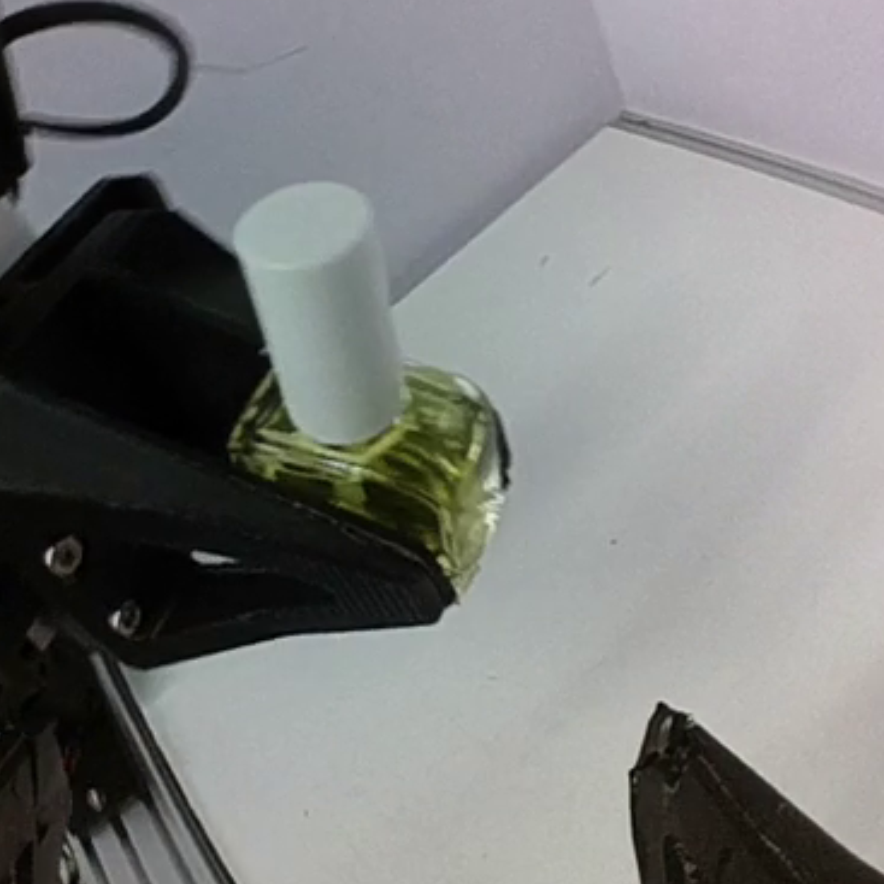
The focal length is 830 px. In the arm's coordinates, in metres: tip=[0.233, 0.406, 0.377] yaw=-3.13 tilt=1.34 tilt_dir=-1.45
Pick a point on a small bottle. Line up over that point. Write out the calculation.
Small bottle: pixel (396, 444)
Going straight down, the gripper lands: below the image
Offset right in the image ≈ 0.009 m
Offset up in the image ≈ 0.041 m
Image right, in the arm's axes = (cos(yaw), sin(yaw)) = (cos(-3.13), sin(-3.13)) = (-1.000, -0.012)
Image up, in the arm's axes = (-sin(yaw), cos(yaw)) = (0.012, -1.000)
Move = offset right × image right + offset up × image up = 0.009 × (-1.000, -0.012) + 0.041 × (0.012, -1.000) = (-0.009, -0.041) m
Target = tip + move = (0.233, 0.406) + (-0.009, -0.041) = (0.224, 0.365) m
Distance to move = √((-0.009)² + (-0.041)²) = 0.042 m
Lined up to begin with (within 0.02 m)? 0.042 ≥ 0.02, so no
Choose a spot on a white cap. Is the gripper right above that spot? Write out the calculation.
White cap: pixel (309, 249)
Going straight down, the gripper lands: below the image
Offset right in the image ≈ 0.013 m
Offset up in the image ≈ 0.040 m
Image right, in the arm's axes = (cos(yaw), sin(yaw)) = (cos(-3.13), sin(-3.13)) = (-1.000, -0.012)
Image up, in the arm's axes = (-sin(yaw), cos(yaw)) = (0.012, -1.000)
Move = offset right × image right + offset up × image up = 0.013 × (-1.000, -0.012) + 0.040 × (0.012, -1.000) = (-0.013, -0.040) m
Target = tip + move = (0.233, 0.406) + (-0.013, -0.040) = (0.220, 0.366) m
Distance to move = √((-0.013)² + (-0.040)²) = 0.042 m
Lined up (within 0.02 m)? 0.042 ≥ 0.02, so no
